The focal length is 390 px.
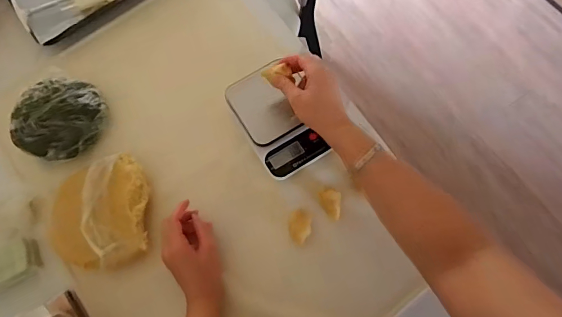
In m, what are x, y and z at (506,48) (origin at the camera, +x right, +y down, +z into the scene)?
(0.852, -0.414, 1.480)

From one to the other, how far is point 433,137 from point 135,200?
3.616 feet

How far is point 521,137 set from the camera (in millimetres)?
1356

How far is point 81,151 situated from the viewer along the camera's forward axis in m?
0.62

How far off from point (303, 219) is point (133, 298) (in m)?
0.26

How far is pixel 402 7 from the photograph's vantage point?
153.0 centimetres

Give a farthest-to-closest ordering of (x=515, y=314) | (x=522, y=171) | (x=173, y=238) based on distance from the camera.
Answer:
1. (x=522, y=171)
2. (x=173, y=238)
3. (x=515, y=314)

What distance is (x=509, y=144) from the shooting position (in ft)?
4.44

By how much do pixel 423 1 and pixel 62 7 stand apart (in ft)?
4.23

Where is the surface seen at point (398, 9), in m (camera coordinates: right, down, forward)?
(0.459, -0.582, 1.532)

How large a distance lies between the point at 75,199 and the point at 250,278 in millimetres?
278

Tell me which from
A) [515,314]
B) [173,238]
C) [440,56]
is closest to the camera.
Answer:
[515,314]

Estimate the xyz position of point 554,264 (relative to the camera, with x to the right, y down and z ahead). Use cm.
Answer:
(82.2, 31.9, 117.8)

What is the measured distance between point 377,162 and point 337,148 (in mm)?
58

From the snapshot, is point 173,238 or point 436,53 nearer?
point 173,238

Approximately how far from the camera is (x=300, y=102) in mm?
524

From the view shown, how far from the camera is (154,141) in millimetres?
663

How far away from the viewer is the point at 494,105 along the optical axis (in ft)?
4.66

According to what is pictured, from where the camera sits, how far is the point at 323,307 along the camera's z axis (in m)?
0.56

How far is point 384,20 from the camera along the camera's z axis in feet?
5.06

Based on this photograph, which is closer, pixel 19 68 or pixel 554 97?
pixel 19 68

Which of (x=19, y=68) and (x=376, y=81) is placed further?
(x=376, y=81)

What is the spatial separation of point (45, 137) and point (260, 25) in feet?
1.36
